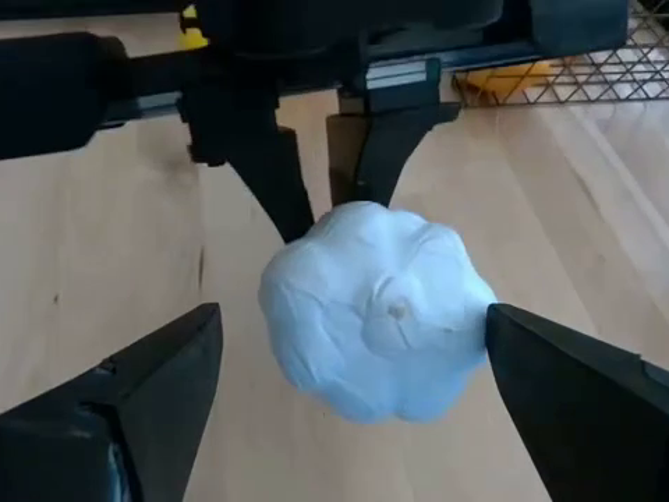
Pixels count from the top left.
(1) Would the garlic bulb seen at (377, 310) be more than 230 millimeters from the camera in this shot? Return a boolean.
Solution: false
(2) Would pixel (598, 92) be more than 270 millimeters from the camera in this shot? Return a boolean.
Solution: true
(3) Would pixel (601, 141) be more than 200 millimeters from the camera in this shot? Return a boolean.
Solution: true
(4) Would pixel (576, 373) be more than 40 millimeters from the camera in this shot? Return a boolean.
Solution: true
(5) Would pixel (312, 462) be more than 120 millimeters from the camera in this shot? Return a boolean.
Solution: true
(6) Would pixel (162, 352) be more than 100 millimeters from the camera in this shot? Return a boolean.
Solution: false
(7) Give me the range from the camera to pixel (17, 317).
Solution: 257 millimeters
